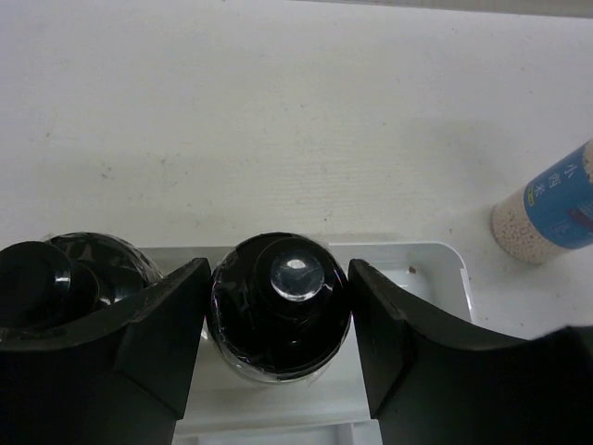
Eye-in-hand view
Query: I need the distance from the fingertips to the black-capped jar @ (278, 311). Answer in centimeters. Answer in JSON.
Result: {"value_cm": 3.8}
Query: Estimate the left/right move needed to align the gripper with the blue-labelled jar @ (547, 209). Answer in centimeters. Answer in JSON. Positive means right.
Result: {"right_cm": 18.0}
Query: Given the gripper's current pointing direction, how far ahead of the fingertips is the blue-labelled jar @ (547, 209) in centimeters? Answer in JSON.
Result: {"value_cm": 8.2}
